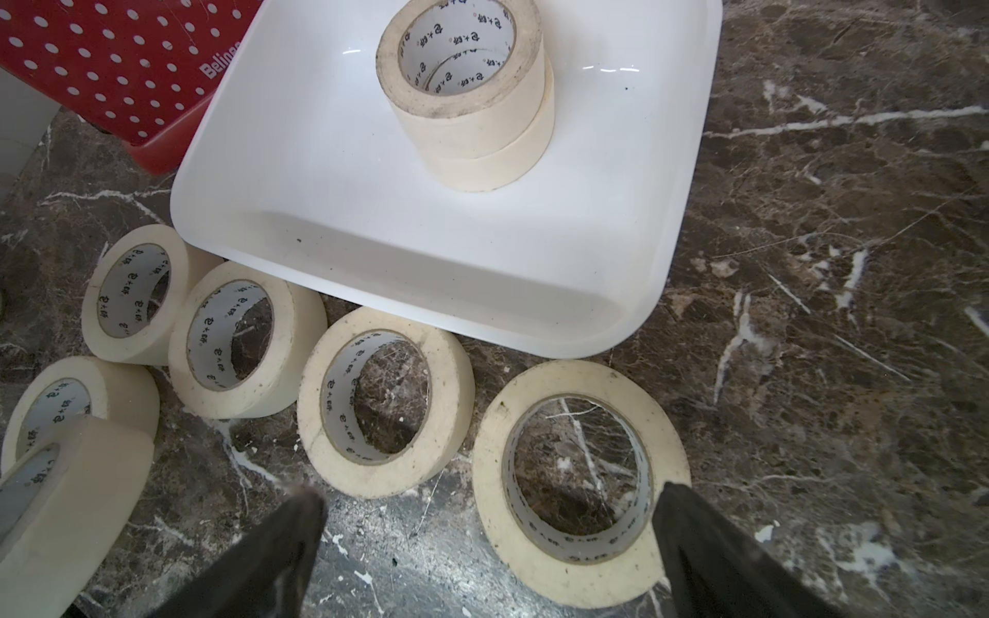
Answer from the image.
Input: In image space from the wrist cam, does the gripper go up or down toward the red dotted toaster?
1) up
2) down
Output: 1)
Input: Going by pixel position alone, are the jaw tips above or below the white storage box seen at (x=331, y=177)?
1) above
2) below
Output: 2)
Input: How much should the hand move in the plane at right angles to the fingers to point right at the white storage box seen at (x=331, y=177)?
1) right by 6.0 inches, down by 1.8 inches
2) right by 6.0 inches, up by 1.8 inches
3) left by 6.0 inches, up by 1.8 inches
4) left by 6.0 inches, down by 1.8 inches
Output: 3)
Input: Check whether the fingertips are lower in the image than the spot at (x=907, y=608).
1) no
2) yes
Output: 1)
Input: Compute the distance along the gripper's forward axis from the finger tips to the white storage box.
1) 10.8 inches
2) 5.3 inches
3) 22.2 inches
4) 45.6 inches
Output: 1)
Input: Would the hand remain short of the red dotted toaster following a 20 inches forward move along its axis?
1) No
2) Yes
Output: 1)
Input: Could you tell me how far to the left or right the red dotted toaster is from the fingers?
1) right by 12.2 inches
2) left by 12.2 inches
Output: 2)
